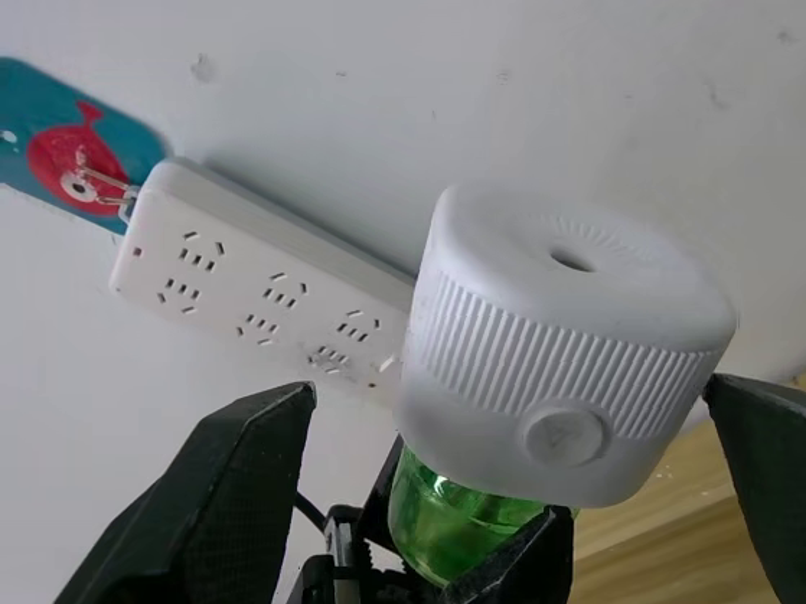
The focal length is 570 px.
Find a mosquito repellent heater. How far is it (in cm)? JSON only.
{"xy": [561, 365], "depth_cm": 8.1}
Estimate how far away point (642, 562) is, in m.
0.386
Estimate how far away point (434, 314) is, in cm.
8.8
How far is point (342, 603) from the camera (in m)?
0.154
